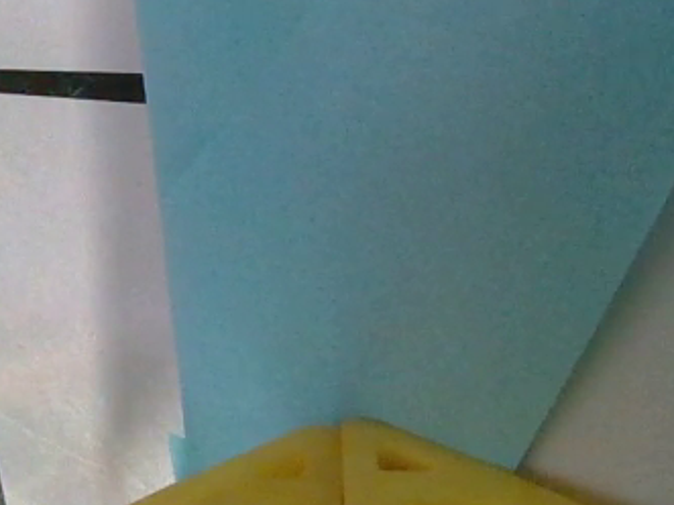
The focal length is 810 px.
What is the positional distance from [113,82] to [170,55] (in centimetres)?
1.5

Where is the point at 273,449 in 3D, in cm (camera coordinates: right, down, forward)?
(-0.6, 2.0, 8.4)

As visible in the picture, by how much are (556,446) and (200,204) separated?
5.1cm

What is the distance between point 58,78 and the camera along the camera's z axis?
116 millimetres

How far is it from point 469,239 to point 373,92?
1.7 cm

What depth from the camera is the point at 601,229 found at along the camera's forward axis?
0.216ft

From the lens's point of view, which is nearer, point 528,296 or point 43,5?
point 528,296

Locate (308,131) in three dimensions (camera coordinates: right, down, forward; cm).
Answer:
(-0.3, -1.3, 8.4)

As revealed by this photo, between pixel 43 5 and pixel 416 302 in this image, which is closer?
pixel 416 302

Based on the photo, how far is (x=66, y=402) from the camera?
0.148 m

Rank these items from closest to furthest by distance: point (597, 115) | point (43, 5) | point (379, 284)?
point (597, 115) < point (379, 284) < point (43, 5)

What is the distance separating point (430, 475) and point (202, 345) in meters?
0.042

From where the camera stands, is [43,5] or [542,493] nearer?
[542,493]

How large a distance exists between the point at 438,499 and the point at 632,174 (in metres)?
0.033

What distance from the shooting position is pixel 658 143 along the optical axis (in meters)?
0.060

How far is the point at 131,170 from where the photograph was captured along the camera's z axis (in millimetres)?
111

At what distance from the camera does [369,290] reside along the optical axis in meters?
0.085

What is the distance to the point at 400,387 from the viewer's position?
8.7cm

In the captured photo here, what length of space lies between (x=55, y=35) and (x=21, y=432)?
91mm

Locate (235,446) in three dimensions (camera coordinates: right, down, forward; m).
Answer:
(-0.014, 0.026, 0.112)

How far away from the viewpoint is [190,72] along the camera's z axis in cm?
9.5

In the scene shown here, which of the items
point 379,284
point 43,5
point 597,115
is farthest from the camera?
point 43,5

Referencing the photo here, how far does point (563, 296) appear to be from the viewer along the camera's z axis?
7.0cm
